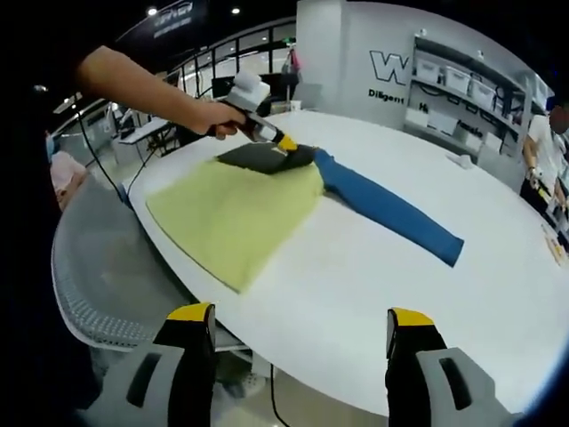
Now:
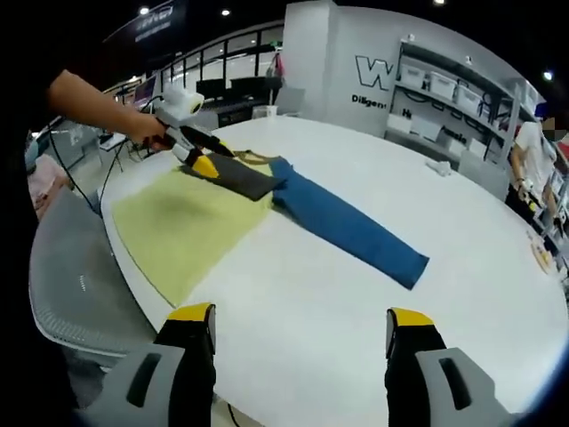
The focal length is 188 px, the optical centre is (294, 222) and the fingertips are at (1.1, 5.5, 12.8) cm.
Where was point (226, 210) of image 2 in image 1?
[275, 197]
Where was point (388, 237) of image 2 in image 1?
[428, 221]
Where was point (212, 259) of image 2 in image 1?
[272, 244]
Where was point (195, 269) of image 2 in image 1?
[255, 255]
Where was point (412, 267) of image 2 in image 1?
[451, 248]
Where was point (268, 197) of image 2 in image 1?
[320, 184]
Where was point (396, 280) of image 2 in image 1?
[440, 258]
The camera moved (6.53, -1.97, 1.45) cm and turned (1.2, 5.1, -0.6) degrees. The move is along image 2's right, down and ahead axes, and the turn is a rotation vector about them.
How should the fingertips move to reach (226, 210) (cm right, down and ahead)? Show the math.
In image 1: (275, 197)
Lens distortion: too large to triangulate
Depth by eye ≈ 33.9 cm
Right of the camera ≈ -13.0 cm
Down from the camera ≈ -2.4 cm
From the fingertips = (right, down, depth) − fingertips = (-13.0, -2.4, 33.9) − (1.1, 5.5, 12.8) = (-14.1, -7.9, 21.1) cm
Would the fingertips close on that exact spot? no
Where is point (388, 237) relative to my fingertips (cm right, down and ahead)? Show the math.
In image 1: (428, 221)
Lens distortion: too large to triangulate
Depth by eye ≈ 31.0 cm
Right of the camera ≈ 16.8 cm
Down from the camera ≈ 2.7 cm
From the fingertips = (right, down, depth) − fingertips = (16.8, 2.7, 31.0) − (1.1, 5.5, 12.8) = (15.7, -2.8, 18.2) cm
Would the fingertips close on that exact spot? no
